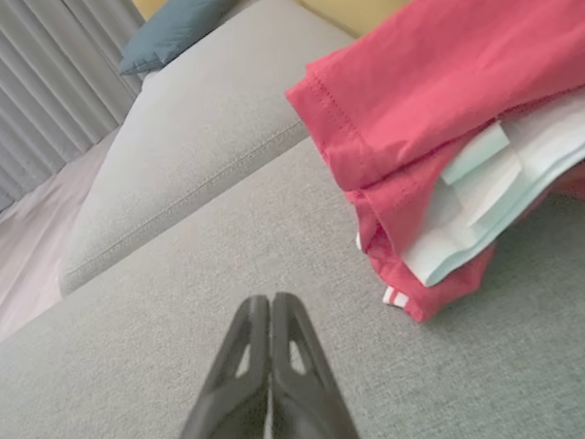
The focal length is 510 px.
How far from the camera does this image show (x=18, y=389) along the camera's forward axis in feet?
1.177

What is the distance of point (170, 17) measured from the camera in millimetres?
1713

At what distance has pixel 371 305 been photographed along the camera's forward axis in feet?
0.735

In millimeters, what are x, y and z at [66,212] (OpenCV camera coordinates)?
(-1182, -38, 2610)

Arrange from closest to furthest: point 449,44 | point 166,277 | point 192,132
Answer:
point 449,44 < point 166,277 < point 192,132

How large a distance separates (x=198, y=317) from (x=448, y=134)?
17.5 centimetres

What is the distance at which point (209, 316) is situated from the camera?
28.5cm

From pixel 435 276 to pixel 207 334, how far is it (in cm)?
13.7

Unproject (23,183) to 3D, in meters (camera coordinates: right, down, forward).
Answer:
(-2.099, -0.283, 3.886)

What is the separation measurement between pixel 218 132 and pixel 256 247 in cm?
39.8

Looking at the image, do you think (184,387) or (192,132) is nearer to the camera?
(184,387)

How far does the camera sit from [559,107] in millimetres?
185

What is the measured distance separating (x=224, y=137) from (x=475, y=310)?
1.710ft

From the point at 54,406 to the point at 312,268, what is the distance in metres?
0.193

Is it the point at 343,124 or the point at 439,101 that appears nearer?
the point at 439,101

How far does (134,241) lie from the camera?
25.97 inches

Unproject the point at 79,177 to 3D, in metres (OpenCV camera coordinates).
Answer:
(-1.327, -0.264, 3.141)

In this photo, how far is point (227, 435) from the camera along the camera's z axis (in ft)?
0.227

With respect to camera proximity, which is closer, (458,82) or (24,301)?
(458,82)

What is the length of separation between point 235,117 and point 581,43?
543 mm

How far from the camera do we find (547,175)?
17.2cm

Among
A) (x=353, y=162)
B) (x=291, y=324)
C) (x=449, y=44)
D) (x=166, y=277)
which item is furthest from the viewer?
(x=166, y=277)

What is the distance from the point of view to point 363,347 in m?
0.208
